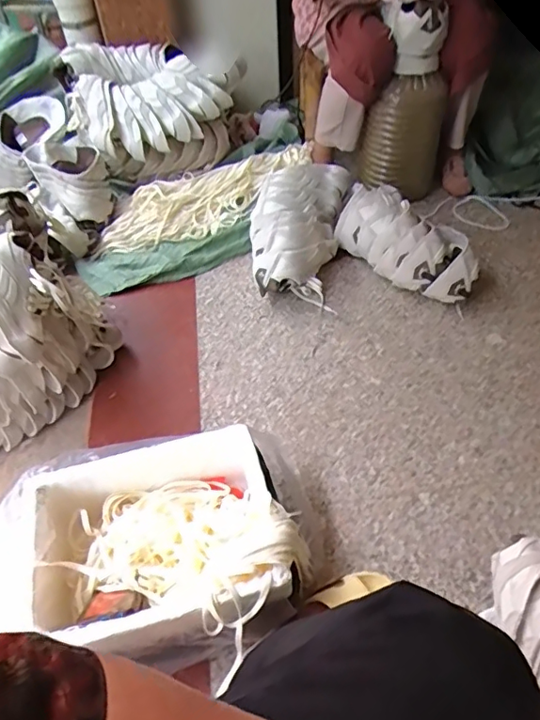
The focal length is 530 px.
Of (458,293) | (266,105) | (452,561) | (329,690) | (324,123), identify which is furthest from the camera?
(266,105)

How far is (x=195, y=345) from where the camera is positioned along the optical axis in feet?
3.778

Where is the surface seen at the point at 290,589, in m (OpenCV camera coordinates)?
(0.026, 0.301, 0.695)

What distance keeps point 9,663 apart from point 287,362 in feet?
2.877

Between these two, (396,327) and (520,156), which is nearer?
(396,327)

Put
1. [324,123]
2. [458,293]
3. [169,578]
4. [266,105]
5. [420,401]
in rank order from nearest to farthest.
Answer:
1. [169,578]
2. [420,401]
3. [458,293]
4. [324,123]
5. [266,105]

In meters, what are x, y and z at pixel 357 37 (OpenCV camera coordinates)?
(0.190, -0.699, 1.147)

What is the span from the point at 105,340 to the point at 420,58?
0.922 meters

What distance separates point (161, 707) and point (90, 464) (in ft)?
1.886

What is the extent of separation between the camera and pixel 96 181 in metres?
1.362

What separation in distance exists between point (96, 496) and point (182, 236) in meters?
0.766

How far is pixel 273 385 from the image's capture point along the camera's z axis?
107.0 centimetres

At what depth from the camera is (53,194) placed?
1.369m

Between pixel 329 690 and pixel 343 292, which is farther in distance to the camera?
pixel 343 292

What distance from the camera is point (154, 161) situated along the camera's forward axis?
1.374 meters

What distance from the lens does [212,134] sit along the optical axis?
1.436 meters

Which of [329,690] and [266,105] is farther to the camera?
[266,105]

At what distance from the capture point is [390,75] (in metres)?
1.191

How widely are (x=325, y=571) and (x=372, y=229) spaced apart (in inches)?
28.52

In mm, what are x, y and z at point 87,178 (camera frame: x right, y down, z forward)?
(-462, -462, 1348)

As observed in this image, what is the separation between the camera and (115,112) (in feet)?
4.289

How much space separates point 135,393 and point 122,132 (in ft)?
2.215

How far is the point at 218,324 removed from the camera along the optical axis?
1188 mm
